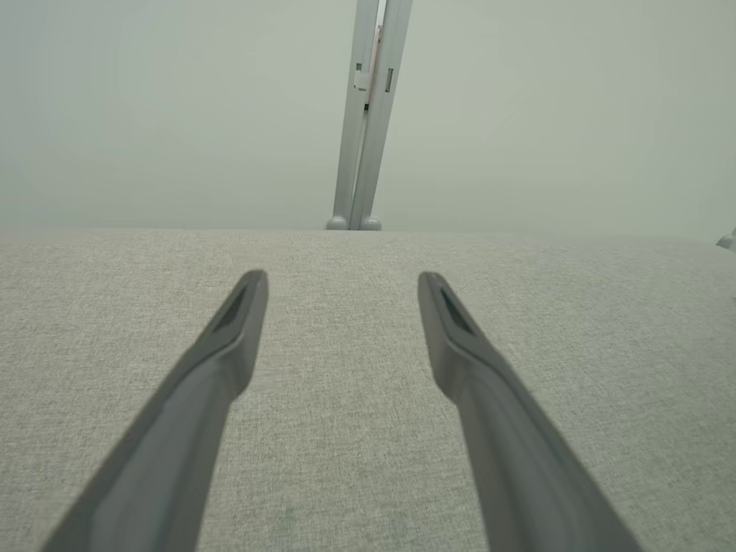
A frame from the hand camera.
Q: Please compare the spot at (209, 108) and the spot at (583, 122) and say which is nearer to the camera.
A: spot at (209, 108)
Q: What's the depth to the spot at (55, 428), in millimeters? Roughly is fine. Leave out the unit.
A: 173
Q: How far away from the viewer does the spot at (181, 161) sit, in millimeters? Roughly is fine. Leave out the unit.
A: 588
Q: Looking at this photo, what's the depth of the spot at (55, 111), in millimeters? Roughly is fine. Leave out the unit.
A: 501
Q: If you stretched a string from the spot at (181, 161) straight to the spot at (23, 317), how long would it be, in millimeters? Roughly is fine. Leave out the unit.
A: 430
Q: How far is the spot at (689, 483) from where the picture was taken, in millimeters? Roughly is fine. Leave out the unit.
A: 218
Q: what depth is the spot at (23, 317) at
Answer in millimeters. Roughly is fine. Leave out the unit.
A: 225
